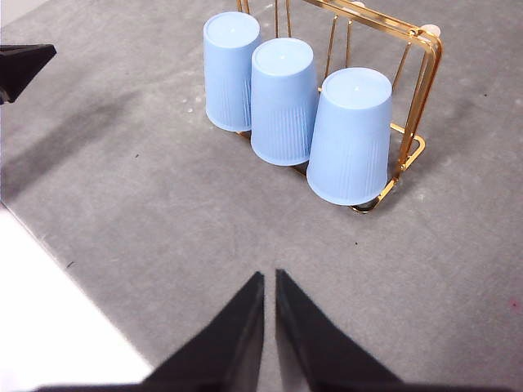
Operator: How much distance separates the camera from the cup at x=351, y=140? Answer in millimetres.
Robot: Roughly 301 mm.
Operator: How long is the cup at x=351, y=140 in reality? Answer in millimetres.
Robot: Roughly 123 mm.
Operator: Quick one: is the cup at x=351, y=140 under 200 mm wide?
Robot: Yep.
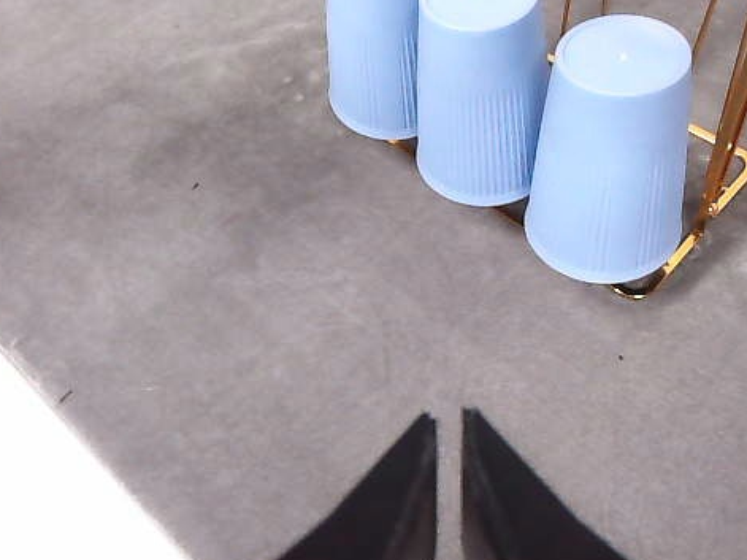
Operator: How much distance separates the camera from the cup at x=603, y=218? Answer in millimetres.
Robot: Roughly 323 mm.
